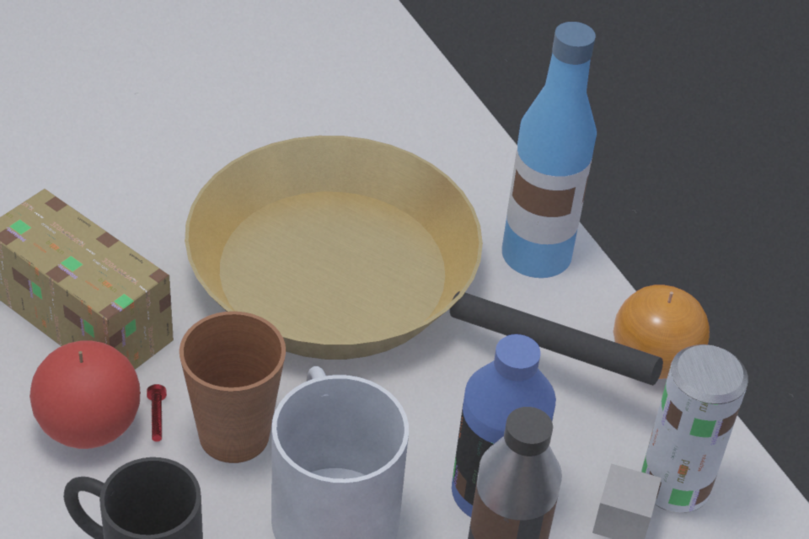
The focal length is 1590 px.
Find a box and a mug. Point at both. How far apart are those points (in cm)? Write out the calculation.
Box: pixel (82, 280), depth ≈ 118.7 cm
Mug: pixel (339, 447), depth ≈ 115.3 cm
Difference across the image ≈ 22.8 cm
Depth difference = 118.7 - 115.3 = 3.4 cm
Straight-line distance = √(difference across the image² + depth difference²) = √(22.8² + 3.4²) = 23.1 cm
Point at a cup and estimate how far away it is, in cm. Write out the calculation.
Position in the image: (233, 363)
Edge pixels: (232, 312), (232, 462)
Apparent size = 462 - 312 = 150 px
True size ≈ 11.3 cm
Distance from the camera = focal length × true size / apparent size = 1590 × 11.3 / 150 = 119.8 cm
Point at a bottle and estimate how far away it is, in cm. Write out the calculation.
Position in the image: (552, 162)
Edge pixels: (517, 142), (591, 156)
Apparent size = √((591 - 517)² + (156 - 142)²) = 75 px
True size ≈ 5.9 cm
Distance from the camera = focal length × true size / apparent size = 1590 × 5.9 / 75 = 125.1 cm
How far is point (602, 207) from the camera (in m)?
2.28
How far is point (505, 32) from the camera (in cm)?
255.4
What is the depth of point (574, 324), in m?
1.29
